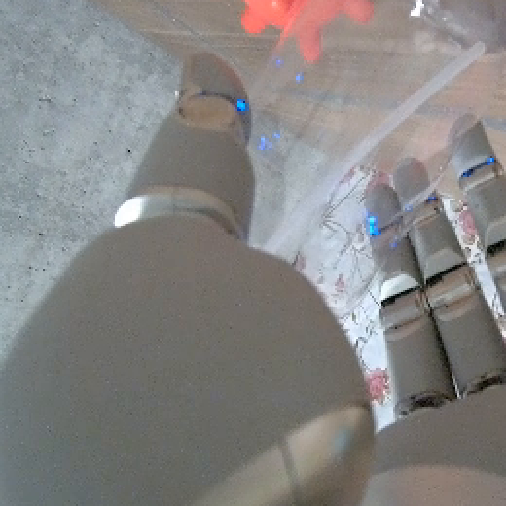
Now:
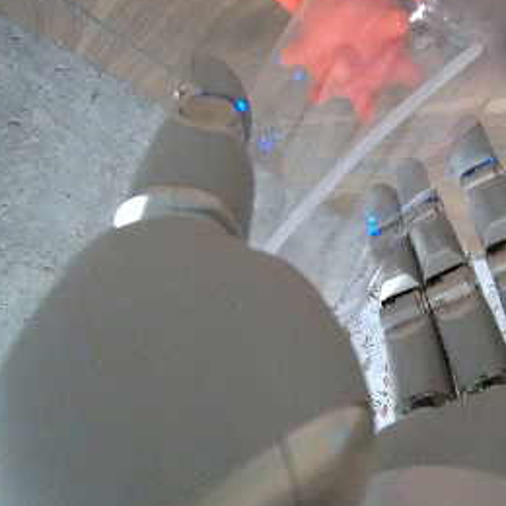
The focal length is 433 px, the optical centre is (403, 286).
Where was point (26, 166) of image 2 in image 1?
out of view
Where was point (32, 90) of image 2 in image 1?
out of view
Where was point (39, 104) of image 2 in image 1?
out of view
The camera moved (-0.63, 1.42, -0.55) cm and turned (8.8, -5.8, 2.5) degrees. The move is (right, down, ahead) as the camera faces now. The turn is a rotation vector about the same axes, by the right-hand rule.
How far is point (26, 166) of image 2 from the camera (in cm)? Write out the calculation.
Same point in image 1: out of view, so can't triangulate
Estimated depth ≈ 58.2 cm
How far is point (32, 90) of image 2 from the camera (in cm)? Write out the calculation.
Same point in image 1: out of view, so can't triangulate
Estimated depth ≈ 56.9 cm
